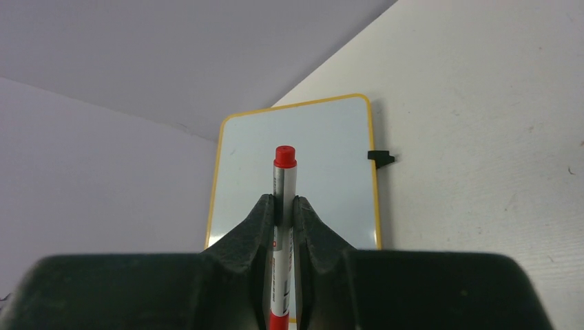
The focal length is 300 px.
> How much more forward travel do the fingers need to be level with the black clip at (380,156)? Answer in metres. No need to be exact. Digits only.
0.21
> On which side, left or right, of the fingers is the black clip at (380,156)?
right
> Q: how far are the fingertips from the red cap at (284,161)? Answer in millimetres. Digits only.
26
